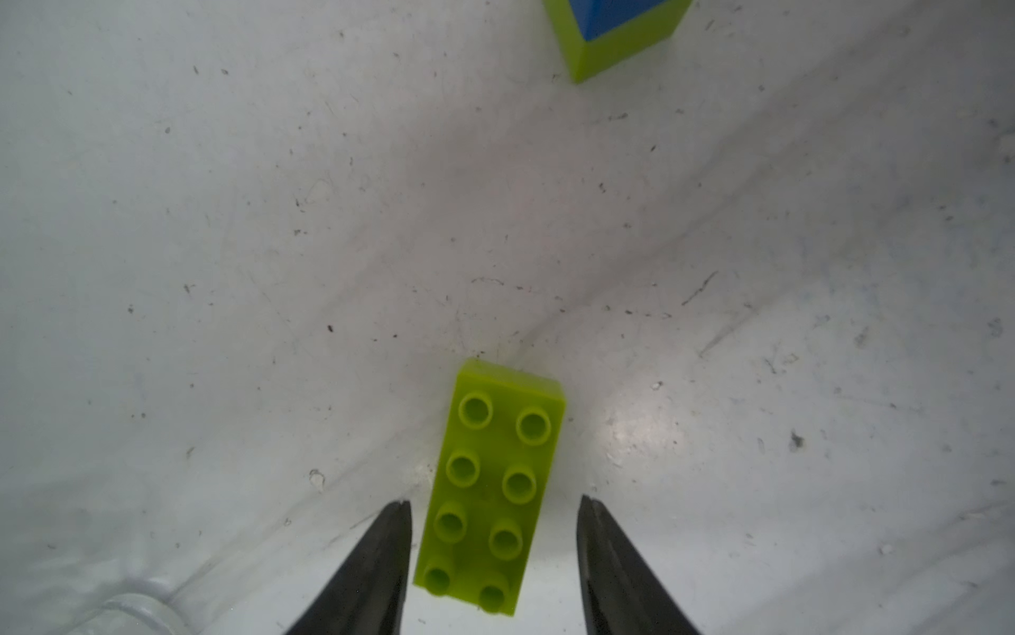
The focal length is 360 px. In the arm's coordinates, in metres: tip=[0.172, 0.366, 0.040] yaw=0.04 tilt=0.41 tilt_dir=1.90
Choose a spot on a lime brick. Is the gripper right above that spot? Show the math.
Lime brick: at (494, 440)
Where the gripper would land: (496, 517)
Gap right in the image: about -0.001 m
Gap up in the image: about 0.020 m
Image right, in the arm's axes = (cos(yaw), sin(yaw)) = (cos(0.04), sin(0.04)) = (0.999, 0.040)
Image up, in the arm's axes = (-sin(yaw), cos(yaw)) = (-0.040, 0.999)
Move = gap right * image right + gap up * image up = -0.001 * (0.999, 0.040) + 0.020 * (-0.040, 0.999) = (-0.002, 0.020) m
Target = tip + move = (0.172, 0.366) + (-0.002, 0.020) = (0.170, 0.386) m
Length of the move = sqrt((-0.002)^2 + 0.020^2) = 0.02010 m
Lined up (within 0.02 m)? 0.02010 >= 0.02, so no
